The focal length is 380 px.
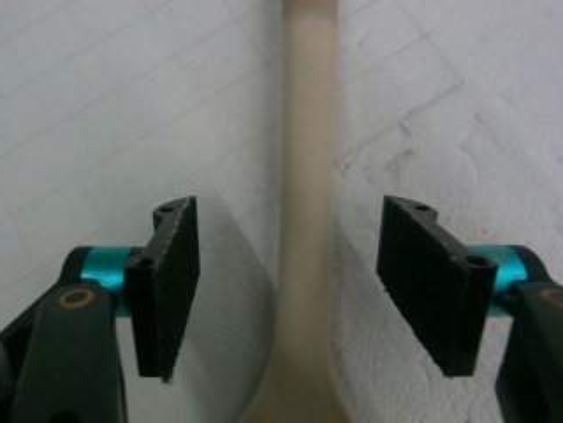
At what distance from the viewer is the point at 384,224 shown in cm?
9.1

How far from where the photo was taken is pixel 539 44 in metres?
0.126

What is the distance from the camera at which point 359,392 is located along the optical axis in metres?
0.106

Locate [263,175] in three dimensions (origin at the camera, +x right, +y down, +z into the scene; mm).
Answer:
(-6, -11, 117)

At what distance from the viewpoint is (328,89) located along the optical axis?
4.78 inches

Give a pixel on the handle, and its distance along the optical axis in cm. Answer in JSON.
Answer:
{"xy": [307, 177], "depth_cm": 11.4}

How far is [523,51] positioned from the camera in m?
0.126

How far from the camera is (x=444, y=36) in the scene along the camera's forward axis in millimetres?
126

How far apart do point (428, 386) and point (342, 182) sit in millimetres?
61

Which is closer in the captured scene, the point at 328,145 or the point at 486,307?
the point at 486,307

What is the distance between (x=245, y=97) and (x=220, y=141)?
0.017 meters

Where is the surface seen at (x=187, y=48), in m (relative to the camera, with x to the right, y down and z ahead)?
(-0.031, -0.054, 0.125)

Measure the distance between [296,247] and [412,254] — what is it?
29 mm

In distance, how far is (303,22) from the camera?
0.126 meters

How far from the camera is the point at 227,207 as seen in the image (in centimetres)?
11.5

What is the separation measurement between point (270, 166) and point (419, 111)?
0.049m

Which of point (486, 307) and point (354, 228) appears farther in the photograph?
point (354, 228)

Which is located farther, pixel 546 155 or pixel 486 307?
pixel 546 155
